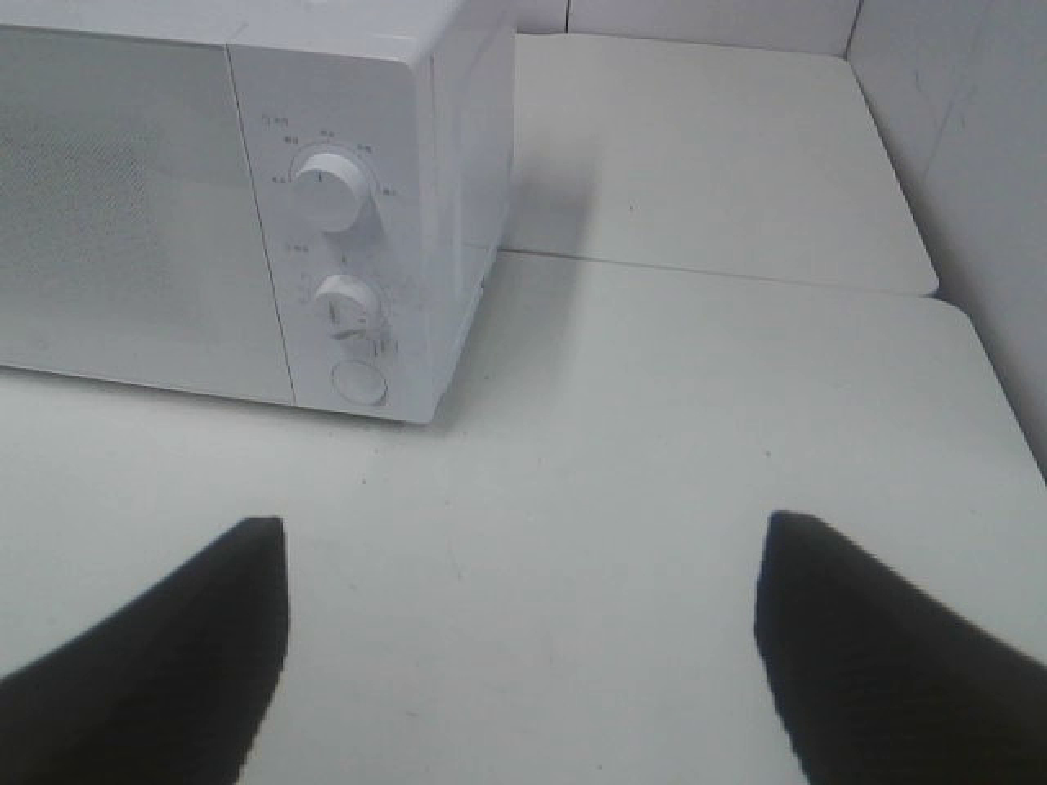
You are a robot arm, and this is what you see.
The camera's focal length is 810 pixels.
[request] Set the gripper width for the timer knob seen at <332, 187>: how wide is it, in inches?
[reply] 1.5 inches
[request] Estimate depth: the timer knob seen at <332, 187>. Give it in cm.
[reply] 41.6 centimetres
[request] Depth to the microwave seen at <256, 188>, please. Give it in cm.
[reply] 44.3 centimetres
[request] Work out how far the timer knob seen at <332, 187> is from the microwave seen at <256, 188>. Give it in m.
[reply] 0.055 metres
